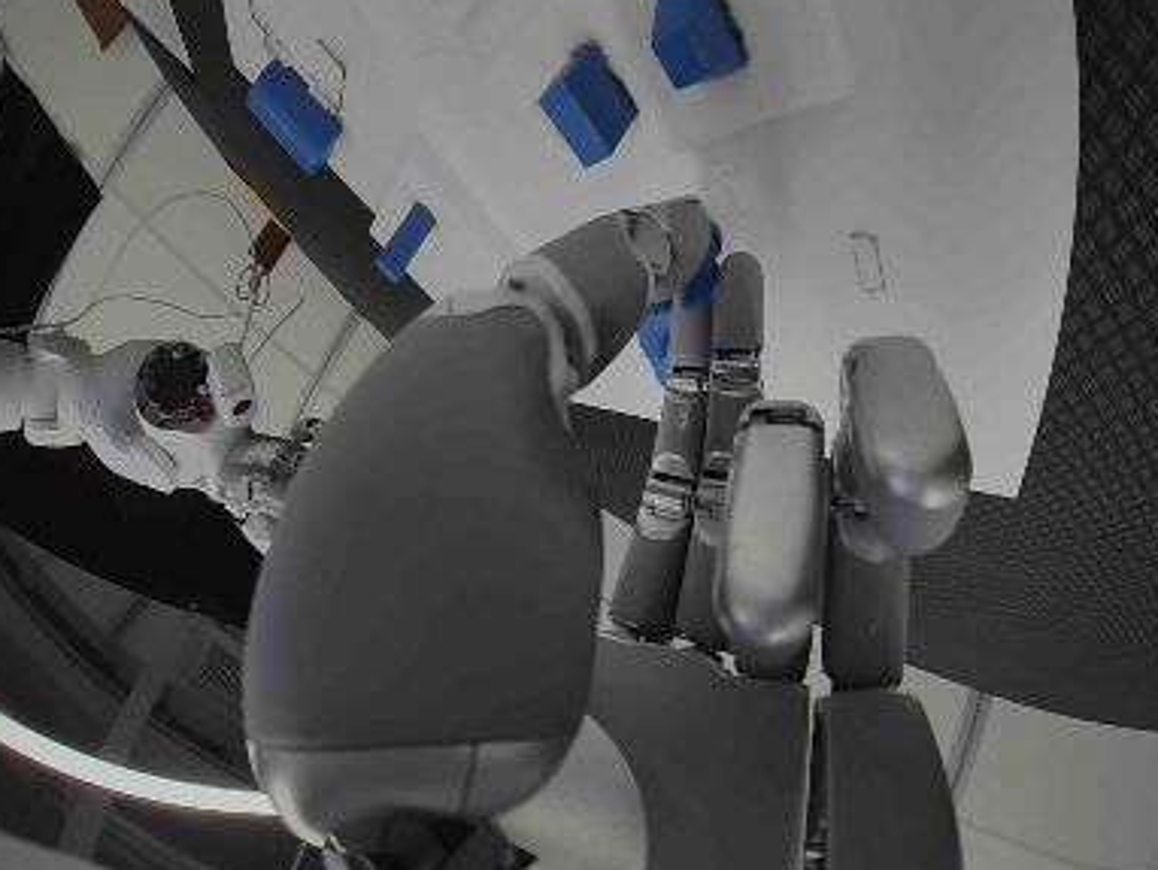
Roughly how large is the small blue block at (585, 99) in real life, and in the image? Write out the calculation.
True span ≈ 2.1 cm
Edges: (565, 70), (617, 145)
Span in the image = √((617 − 565)² + (145 − 70)²) = 91 px
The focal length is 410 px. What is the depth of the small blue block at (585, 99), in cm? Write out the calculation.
Depth = focal length × true span / span in the image = 410 × 2.1 / 91 = 9.5 cm
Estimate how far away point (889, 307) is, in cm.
11.1
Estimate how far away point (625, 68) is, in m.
0.095
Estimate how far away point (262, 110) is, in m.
0.173
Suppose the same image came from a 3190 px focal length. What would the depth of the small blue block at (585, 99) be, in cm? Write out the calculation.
Depth = focal length × true span / span in the image = 3190 × 2.1 / 91 = 73.6 cm
